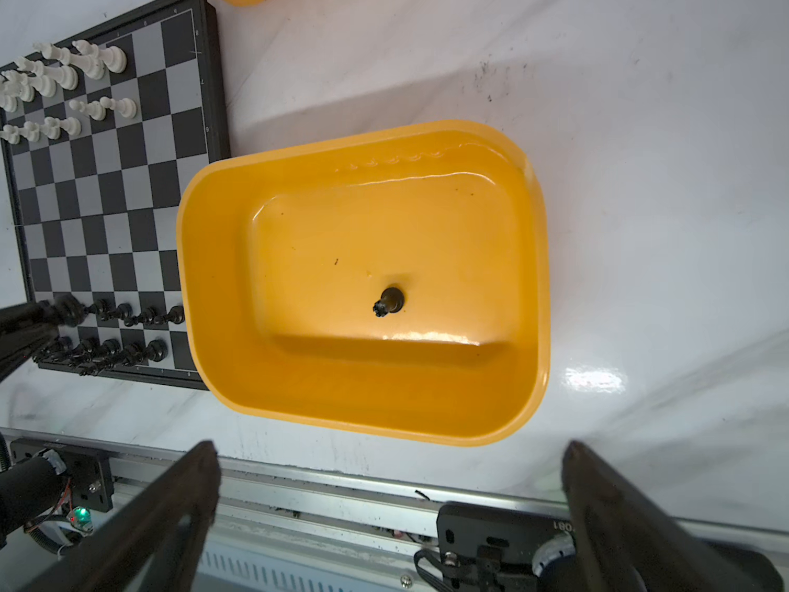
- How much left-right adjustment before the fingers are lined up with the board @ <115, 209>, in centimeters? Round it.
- 26 cm to the left.
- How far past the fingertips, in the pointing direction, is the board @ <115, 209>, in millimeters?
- 264 mm.
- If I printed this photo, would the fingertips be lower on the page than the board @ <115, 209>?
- Yes.
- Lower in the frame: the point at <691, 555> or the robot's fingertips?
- The point at <691, 555>.
